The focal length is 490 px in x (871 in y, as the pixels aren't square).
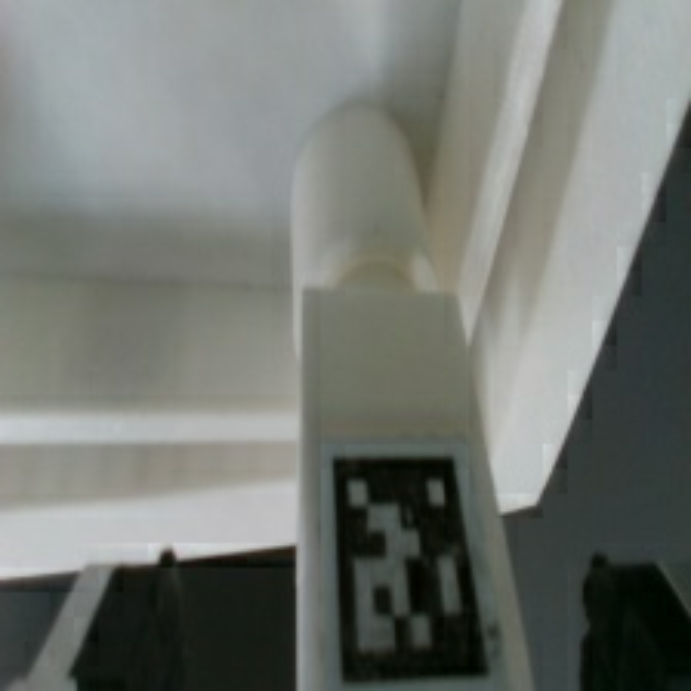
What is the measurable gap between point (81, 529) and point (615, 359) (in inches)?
6.79

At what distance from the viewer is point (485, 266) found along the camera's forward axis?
115mm

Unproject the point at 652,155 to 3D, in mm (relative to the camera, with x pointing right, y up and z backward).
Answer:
(59, 20, -95)

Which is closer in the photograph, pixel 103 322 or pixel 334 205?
pixel 334 205

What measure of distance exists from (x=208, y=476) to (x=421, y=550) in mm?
81

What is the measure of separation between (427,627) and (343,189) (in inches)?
2.29

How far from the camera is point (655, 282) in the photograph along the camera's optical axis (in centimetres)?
15.6

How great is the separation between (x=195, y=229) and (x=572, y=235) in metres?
0.090

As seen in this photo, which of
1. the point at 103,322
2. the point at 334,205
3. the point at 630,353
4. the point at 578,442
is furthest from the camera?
the point at 578,442

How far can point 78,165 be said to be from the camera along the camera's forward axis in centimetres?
11.6

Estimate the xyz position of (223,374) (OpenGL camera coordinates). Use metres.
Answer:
(-0.034, -0.005, -0.132)

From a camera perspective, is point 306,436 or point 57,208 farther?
point 57,208

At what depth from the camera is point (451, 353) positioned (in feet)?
0.293

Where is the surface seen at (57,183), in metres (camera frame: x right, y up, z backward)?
(-0.070, 0.021, -0.117)

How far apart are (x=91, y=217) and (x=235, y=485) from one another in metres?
0.054

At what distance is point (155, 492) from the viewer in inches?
5.29

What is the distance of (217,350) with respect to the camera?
0.134m

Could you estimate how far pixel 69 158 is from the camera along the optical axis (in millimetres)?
115

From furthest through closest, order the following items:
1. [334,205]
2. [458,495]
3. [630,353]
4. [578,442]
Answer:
[578,442] > [630,353] > [334,205] > [458,495]

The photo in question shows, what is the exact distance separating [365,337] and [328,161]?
3.4 cm

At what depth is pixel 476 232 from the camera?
0.112 meters

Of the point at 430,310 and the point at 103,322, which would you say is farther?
the point at 103,322

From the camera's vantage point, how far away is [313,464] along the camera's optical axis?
0.254ft
